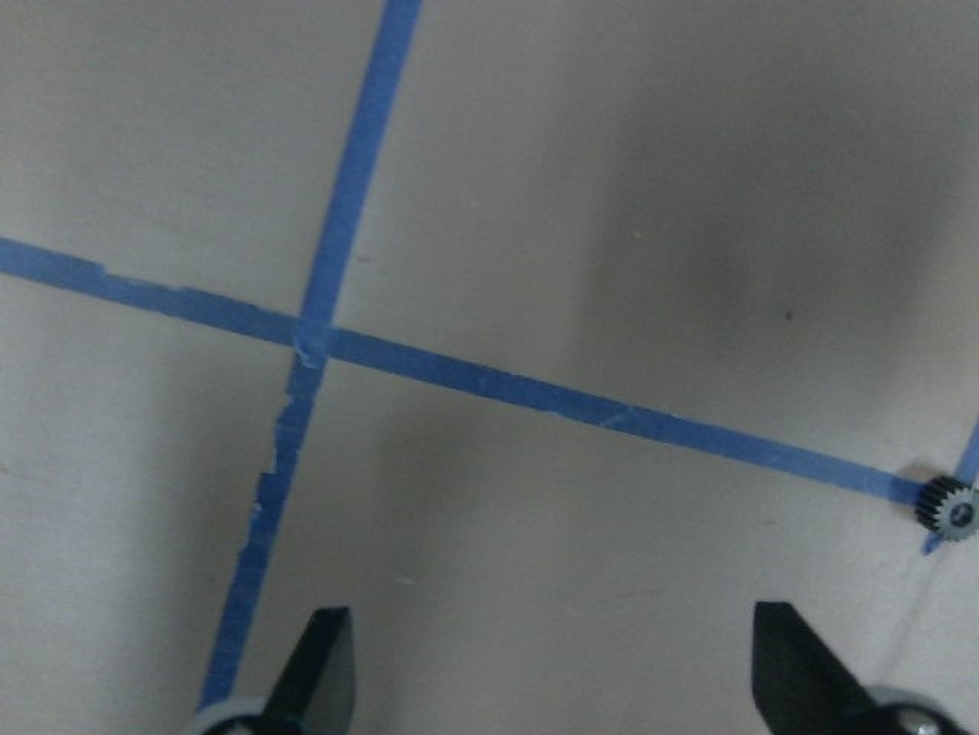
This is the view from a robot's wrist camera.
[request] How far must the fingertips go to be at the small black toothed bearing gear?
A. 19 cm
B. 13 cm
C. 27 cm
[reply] A
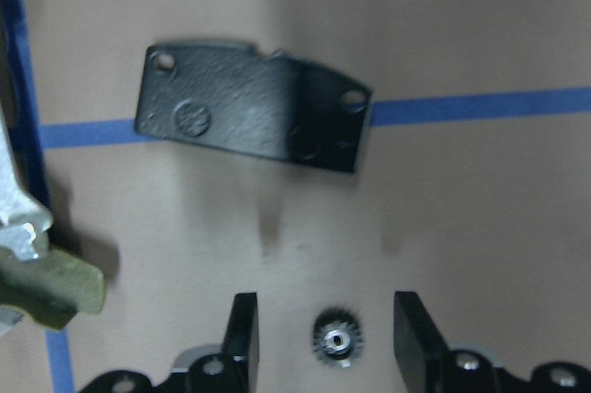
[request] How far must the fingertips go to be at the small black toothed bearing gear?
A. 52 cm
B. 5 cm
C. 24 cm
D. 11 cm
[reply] B
